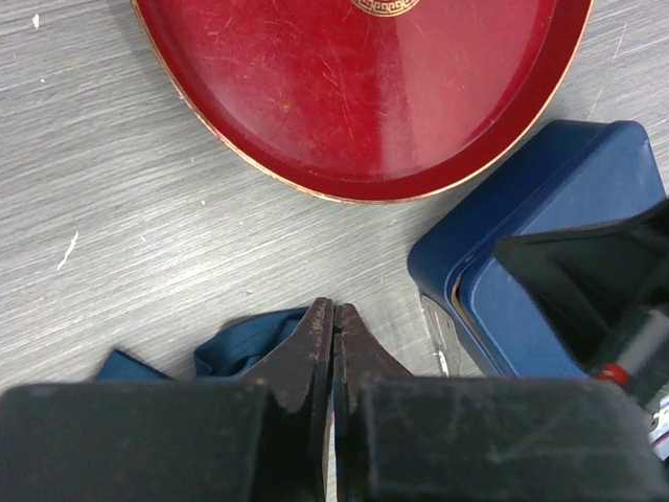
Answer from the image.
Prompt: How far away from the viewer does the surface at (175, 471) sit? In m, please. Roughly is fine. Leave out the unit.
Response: 0.03

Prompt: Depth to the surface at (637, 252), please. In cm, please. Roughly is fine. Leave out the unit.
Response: 17

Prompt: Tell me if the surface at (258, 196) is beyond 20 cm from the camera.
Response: yes

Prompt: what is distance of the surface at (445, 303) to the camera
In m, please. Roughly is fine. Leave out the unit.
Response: 0.32

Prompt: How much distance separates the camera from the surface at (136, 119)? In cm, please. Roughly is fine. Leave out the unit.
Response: 26

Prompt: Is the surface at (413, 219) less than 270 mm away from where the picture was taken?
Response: no

